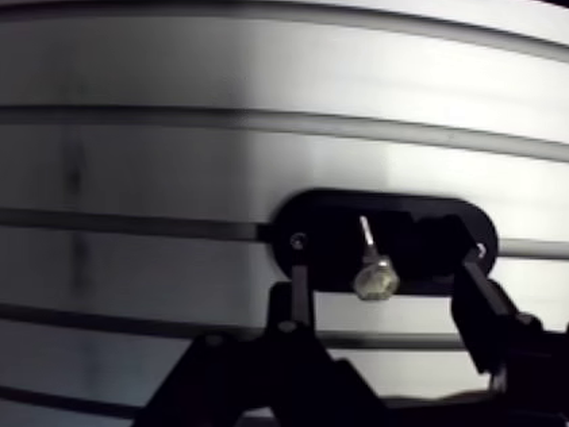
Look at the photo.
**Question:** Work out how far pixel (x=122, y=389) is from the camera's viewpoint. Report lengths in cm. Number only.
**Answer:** 24.4

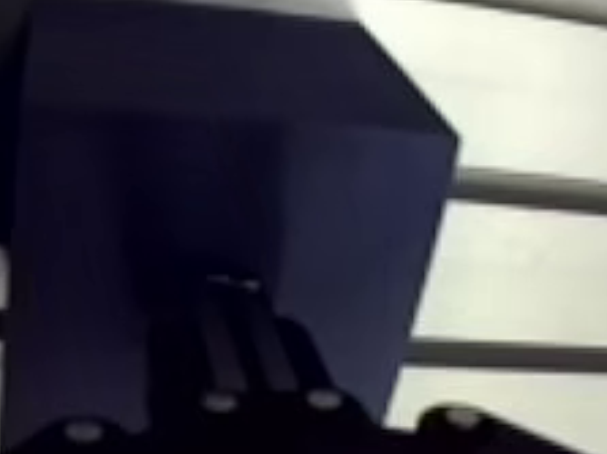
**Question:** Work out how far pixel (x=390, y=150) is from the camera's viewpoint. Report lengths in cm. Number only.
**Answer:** 17.5

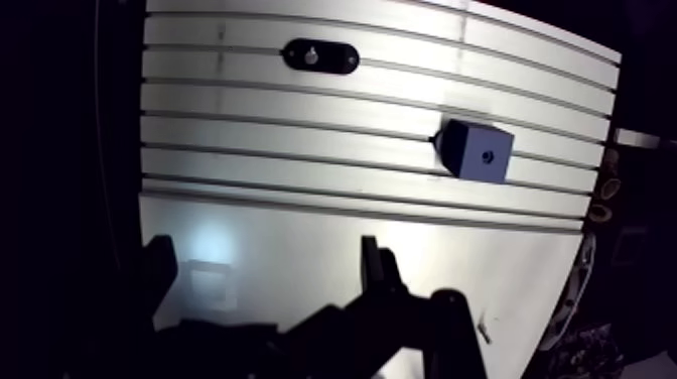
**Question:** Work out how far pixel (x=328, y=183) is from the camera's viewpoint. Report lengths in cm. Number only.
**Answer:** 57.9

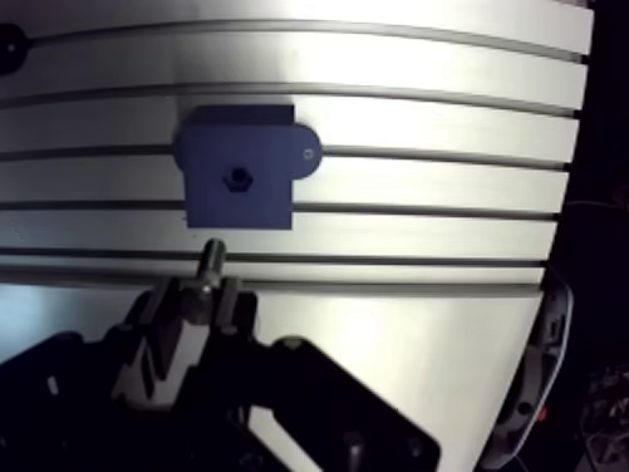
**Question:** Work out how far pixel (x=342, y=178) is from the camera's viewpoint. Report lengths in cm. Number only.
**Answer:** 39.4

